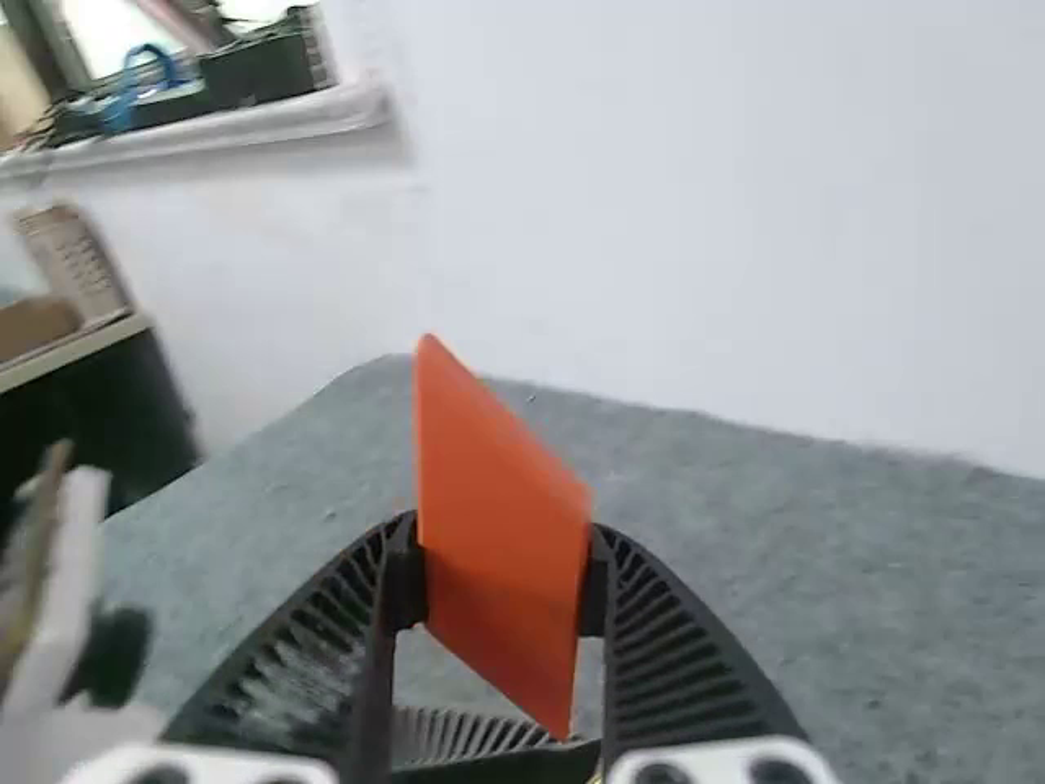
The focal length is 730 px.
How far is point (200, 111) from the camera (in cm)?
71.8
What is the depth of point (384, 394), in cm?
66.1
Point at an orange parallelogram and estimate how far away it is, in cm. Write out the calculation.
Position in the image: (502, 510)
Edge pixels: (420, 539), (589, 533)
Size in pixels = √((589 − 420)² + (539 − 533)²) = 169 px
Physical size ≈ 2.8 cm
Depth = focal length × physical size / size in pixels = 730 × 2.8 / 169 = 12.1 cm
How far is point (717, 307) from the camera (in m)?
0.497
